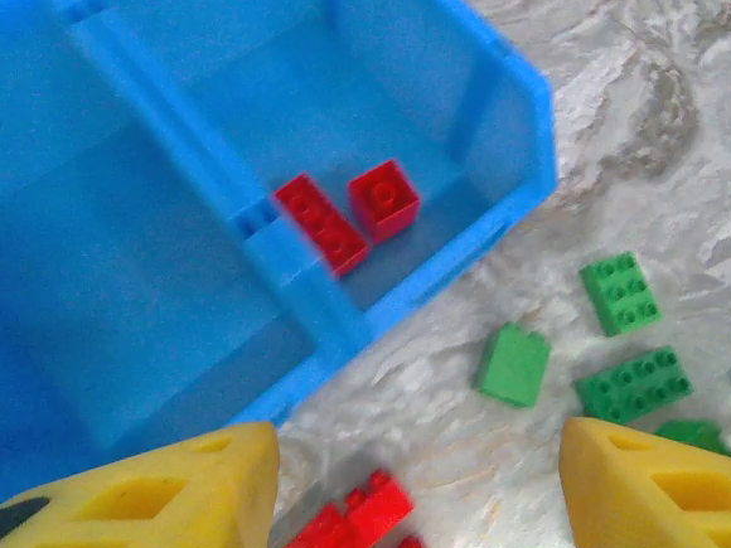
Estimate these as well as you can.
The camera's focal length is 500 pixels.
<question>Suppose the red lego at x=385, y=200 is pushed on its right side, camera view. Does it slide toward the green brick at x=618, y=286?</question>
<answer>No</answer>
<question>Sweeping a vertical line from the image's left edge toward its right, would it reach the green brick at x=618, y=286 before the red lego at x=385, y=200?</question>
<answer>No</answer>
